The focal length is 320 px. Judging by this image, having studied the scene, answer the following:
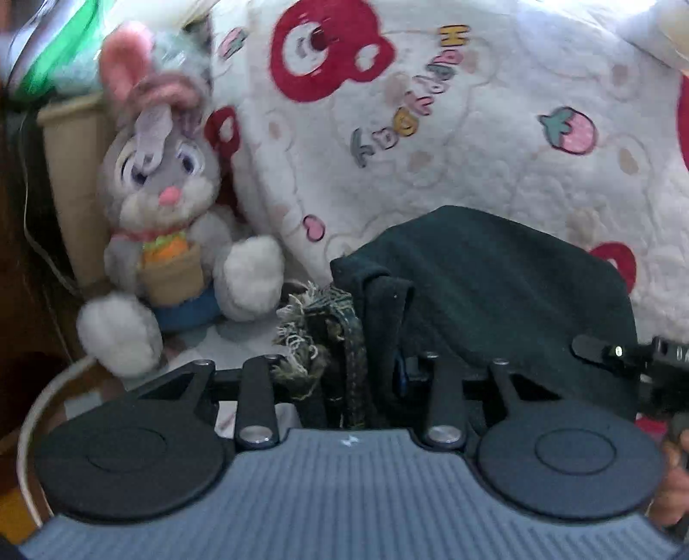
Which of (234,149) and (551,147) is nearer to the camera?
(551,147)

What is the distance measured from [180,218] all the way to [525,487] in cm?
45.2

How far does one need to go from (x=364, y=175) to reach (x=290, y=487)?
423mm

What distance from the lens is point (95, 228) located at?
0.402 m

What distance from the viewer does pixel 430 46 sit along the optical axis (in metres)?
0.349

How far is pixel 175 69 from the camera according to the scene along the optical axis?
339 millimetres

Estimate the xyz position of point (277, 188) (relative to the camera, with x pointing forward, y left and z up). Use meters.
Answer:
(0.480, 0.105, 0.127)

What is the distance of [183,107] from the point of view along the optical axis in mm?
354

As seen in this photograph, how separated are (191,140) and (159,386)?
430mm

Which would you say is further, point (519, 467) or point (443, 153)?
point (443, 153)

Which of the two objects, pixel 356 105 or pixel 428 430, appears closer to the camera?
pixel 428 430

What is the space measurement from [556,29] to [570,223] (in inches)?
10.06

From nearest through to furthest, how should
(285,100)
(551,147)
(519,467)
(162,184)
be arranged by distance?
(519,467), (551,147), (162,184), (285,100)

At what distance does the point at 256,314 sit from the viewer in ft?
1.483

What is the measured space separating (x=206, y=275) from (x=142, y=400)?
1.316 ft

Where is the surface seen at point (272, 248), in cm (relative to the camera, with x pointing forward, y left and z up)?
(47.5, 11.1, 3.4)

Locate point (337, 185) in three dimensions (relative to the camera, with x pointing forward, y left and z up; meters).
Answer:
(0.457, 0.014, 0.124)

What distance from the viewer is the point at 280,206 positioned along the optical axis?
1.587ft

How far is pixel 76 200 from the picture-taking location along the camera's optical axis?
0.365 meters

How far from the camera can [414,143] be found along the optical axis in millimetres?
388

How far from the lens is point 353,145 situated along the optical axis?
0.429 metres

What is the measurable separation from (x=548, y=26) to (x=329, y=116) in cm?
33.9

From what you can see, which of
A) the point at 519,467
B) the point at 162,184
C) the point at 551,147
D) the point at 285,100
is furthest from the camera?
the point at 285,100
